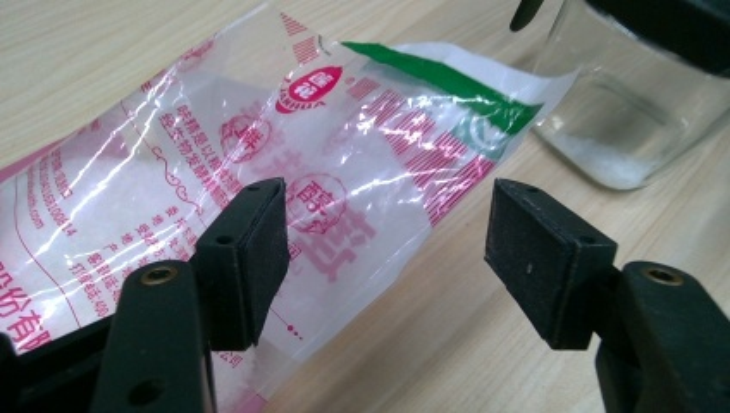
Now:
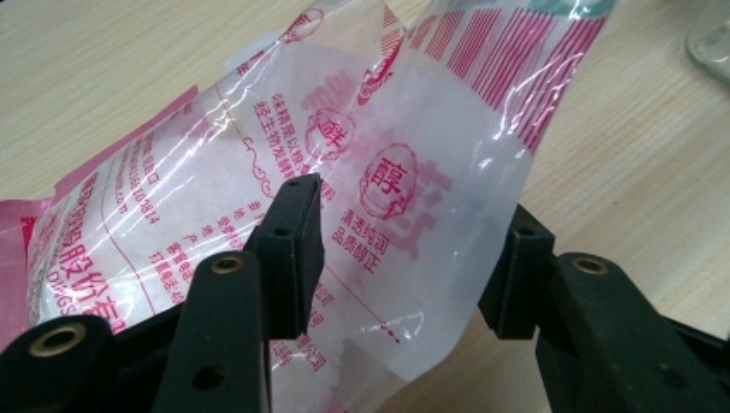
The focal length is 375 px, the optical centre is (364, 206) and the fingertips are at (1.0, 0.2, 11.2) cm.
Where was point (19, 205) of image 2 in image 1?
out of view
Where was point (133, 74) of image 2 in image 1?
[30, 80]
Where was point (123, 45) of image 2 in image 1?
[14, 45]
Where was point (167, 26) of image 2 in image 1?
[71, 32]
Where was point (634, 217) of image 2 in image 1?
[478, 236]
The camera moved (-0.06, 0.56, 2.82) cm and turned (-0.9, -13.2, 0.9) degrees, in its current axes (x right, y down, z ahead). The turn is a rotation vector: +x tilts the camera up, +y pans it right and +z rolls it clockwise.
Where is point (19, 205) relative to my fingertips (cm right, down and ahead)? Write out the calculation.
Match in image 1: out of view, so can't triangulate
Depth ≈ 15.9 cm
Right of the camera ≈ -14.8 cm
Down from the camera ≈ -0.1 cm
From the fingertips = (right, down, depth) - fingertips = (-14.8, -0.1, 15.9) - (1.0, 0.2, 11.2) = (-15.8, -0.3, 4.7) cm
Is that point where the fingertips would close? no
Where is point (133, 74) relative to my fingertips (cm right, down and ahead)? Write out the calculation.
Match in image 1: (30, 80)
Lens distortion: small
With the camera's turn undone = (30, 80) rotated by (0.9, 13.2, -0.9) degrees = (158, 97)
Disparity in x = 158 - 133 = 25 px
Pixels from centre = 158 - 364 = -206 px
Depth = (focal length · move right - pixels from centre · move ahead) / disparity = (375 · (-0.06) - (-206) · 2.82) / 25 = (-22.5 - (-580.92)) / 25 = 558.42 / 25 = 22.3 cm
Right of the camera ≈ -13.9 cm
Down from the camera ≈ -7.9 cm
From the fingertips = (right, down, depth) - fingertips = (-13.9, -7.9, 22.3) - (1.0, 0.2, 11.2) = (-14.9, -8.1, 11.1) cm
Is that point where the fingertips would close? no
